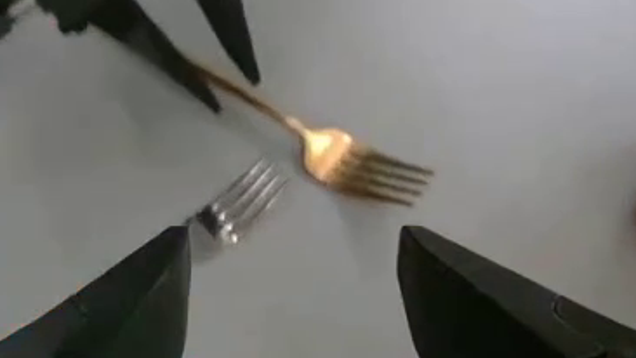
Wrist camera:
Can you see whether the surface at column 584, row 16 or the surface at column 242, row 174 is farther from the camera?
the surface at column 584, row 16
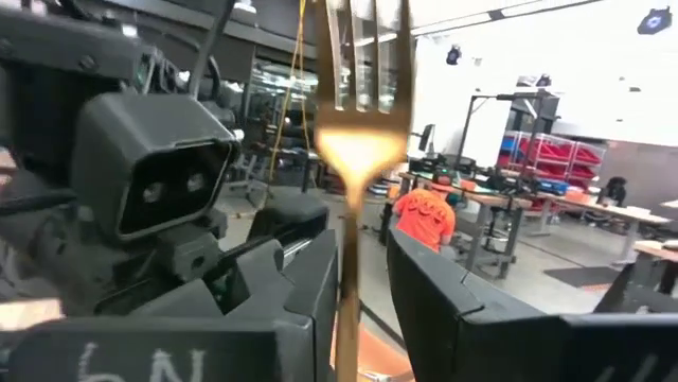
Can you see whether the surface at column 429, row 226 or the surface at column 480, row 56 is farther from the camera?
the surface at column 480, row 56
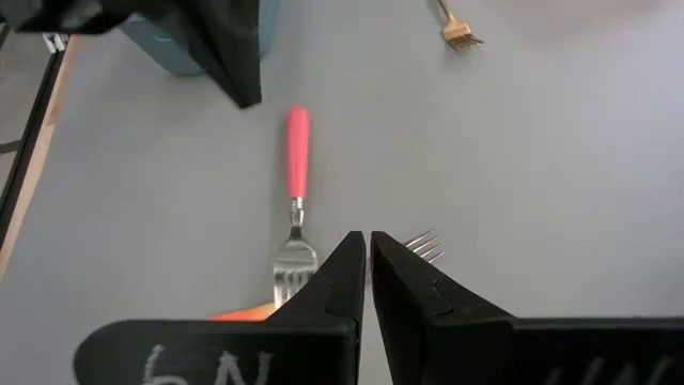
Can you see whether the surface at column 228, row 32 or the surface at column 592, row 162 is farther from the camera?
the surface at column 592, row 162
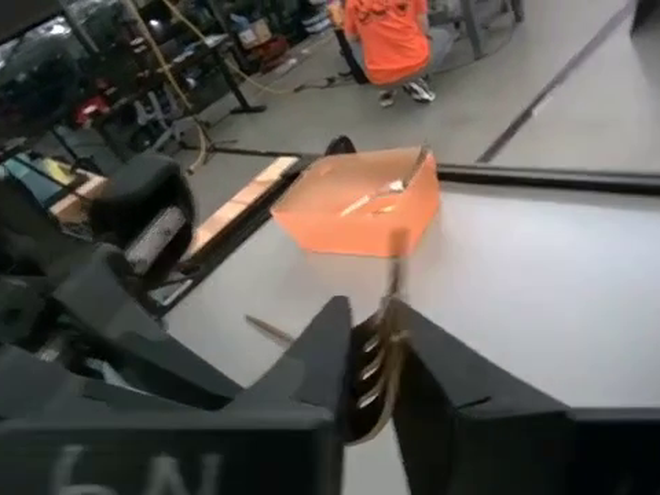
Can you see whether the surface at column 494, row 334 or the surface at column 421, row 50 is farther from the camera?
the surface at column 421, row 50
